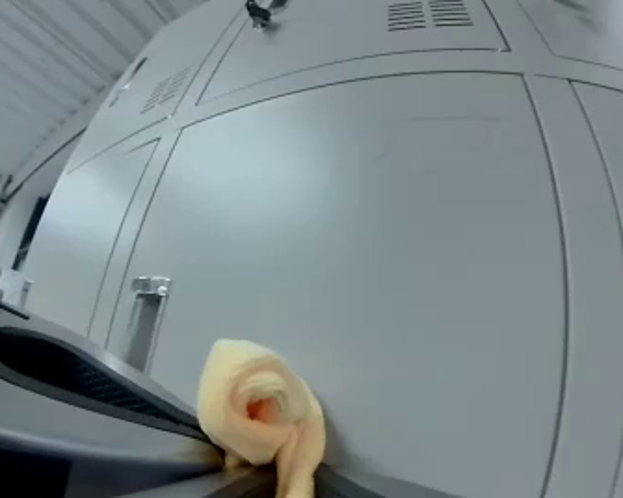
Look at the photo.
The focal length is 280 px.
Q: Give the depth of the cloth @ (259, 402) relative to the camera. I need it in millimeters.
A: 94 mm
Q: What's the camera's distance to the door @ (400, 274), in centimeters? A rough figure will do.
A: 12 cm
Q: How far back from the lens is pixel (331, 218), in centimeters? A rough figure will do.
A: 14 cm
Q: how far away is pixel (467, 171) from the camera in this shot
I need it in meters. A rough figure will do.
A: 0.13 m
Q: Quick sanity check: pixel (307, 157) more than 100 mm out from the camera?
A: Yes
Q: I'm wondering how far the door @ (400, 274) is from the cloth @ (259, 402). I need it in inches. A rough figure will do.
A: 3 in
